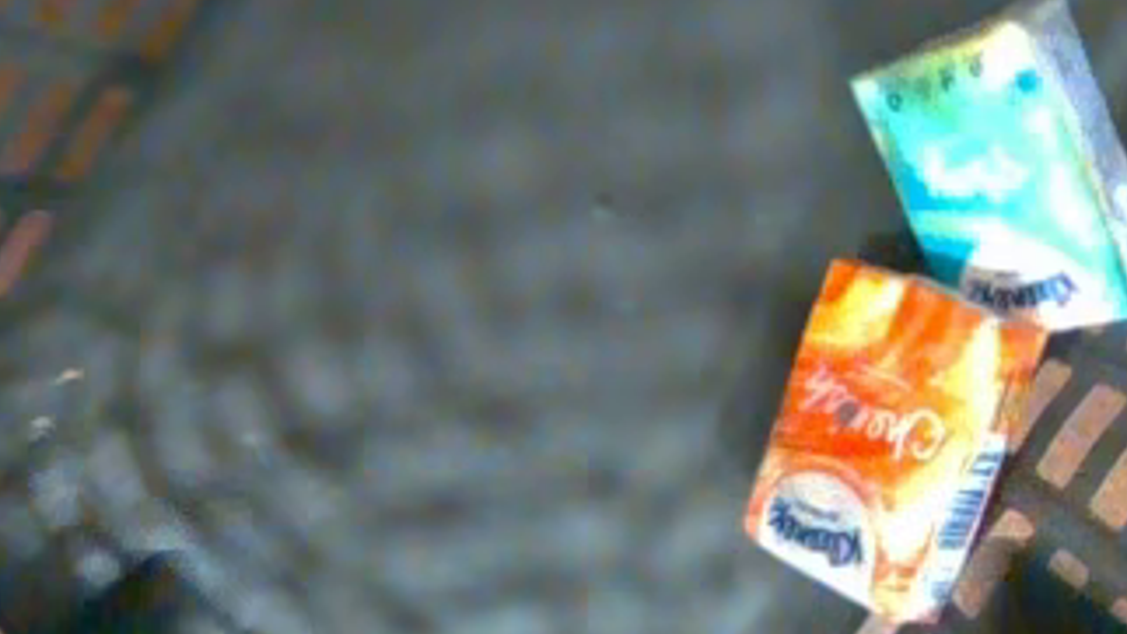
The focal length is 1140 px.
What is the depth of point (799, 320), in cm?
30.8
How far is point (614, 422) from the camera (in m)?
0.31
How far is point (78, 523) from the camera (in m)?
0.31
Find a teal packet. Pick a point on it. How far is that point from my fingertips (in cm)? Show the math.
Where the fingertips would meet: at (578, 608), depth ≈ 9.5 cm
Teal packet: at (988, 113), depth ≈ 26.7 cm
Forward = object depth - fingertip depth = 26.7 - 9.5 = 17.2 cm
Right of the fingertips ≈ 9.5 cm
Down from the fingertips ≈ -5.5 cm
Distance = √(forward² + right² + down²) = √(17.2² + 9.5² + (-5.5)²) = 20.4 cm
